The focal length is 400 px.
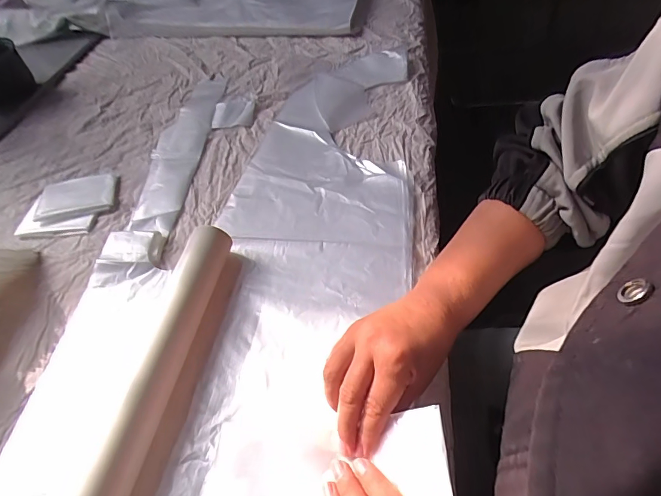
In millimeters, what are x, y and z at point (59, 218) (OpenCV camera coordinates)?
(-307, -34, 455)

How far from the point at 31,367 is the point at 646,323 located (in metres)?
0.433

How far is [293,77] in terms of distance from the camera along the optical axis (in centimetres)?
61.2

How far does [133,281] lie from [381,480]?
0.292 meters

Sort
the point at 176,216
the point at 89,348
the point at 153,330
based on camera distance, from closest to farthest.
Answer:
the point at 153,330 < the point at 89,348 < the point at 176,216

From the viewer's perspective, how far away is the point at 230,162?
1.652ft

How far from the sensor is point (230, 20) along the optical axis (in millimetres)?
735

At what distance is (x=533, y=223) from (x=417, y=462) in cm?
20.6

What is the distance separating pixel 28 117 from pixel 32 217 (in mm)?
240

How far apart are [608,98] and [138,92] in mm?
623

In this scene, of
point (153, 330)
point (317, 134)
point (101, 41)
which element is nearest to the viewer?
point (153, 330)

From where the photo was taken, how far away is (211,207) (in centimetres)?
46.3

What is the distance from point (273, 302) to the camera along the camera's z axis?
374 millimetres

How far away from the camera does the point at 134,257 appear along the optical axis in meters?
0.404

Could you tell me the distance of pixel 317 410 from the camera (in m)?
0.314

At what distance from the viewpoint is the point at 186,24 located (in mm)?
742

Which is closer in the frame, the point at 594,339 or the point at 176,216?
the point at 594,339

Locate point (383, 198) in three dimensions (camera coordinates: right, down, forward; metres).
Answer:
(0.058, -0.054, 0.440)

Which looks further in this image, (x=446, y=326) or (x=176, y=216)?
(x=176, y=216)

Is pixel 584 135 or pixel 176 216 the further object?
pixel 176 216

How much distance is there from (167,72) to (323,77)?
0.888ft

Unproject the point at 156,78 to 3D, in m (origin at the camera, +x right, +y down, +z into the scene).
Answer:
(-0.284, -0.277, 0.656)

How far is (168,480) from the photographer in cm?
28.9
